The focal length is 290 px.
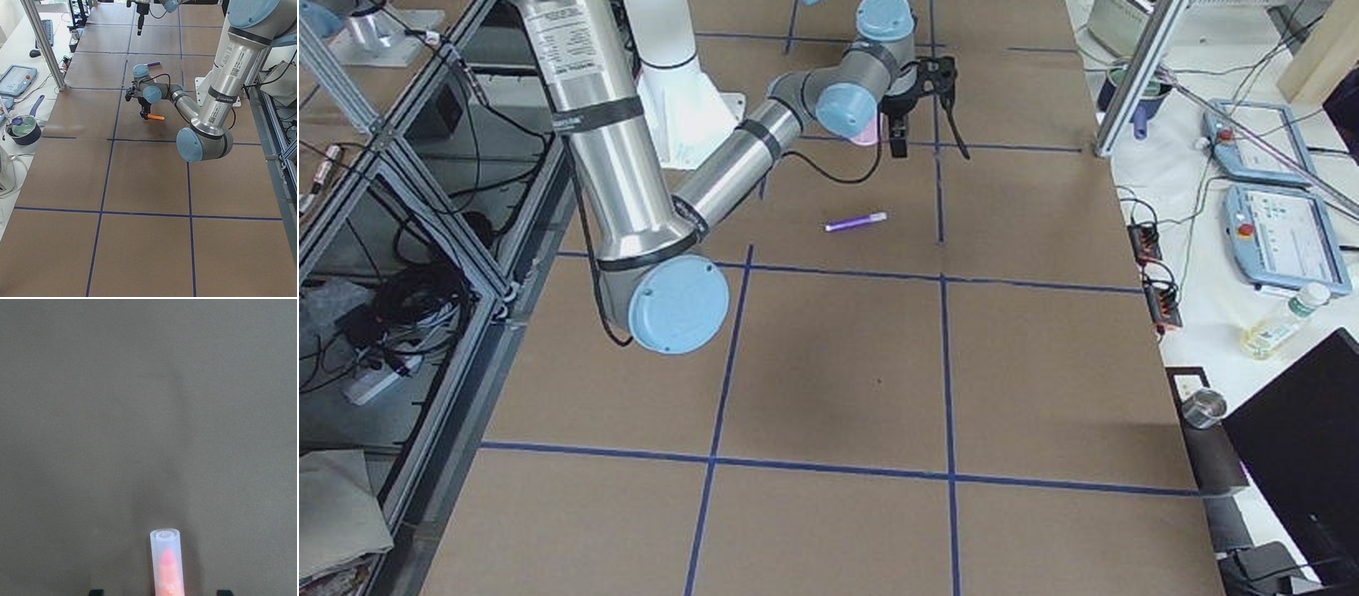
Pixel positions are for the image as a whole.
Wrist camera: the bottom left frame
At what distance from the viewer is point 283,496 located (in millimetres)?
160

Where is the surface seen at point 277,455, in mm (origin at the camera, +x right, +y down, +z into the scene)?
(70, 5, 158)

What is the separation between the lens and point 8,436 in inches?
5.88

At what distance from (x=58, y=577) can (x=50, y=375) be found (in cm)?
10.9

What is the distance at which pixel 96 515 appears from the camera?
0.155m

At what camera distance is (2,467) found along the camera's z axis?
0.150 meters

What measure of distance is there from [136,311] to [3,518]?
0.426 feet

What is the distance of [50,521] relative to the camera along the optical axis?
0.154 meters

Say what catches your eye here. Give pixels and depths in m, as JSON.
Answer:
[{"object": "orange pen", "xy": [164, 566], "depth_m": 0.153}]

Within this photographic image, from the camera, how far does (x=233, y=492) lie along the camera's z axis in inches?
6.23

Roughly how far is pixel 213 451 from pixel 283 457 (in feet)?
0.127

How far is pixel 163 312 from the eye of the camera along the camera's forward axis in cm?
14.8

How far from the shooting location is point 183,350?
150 mm

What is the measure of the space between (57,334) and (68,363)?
0.052 ft

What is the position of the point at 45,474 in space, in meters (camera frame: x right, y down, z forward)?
(-0.055, 0.014, 0.152)
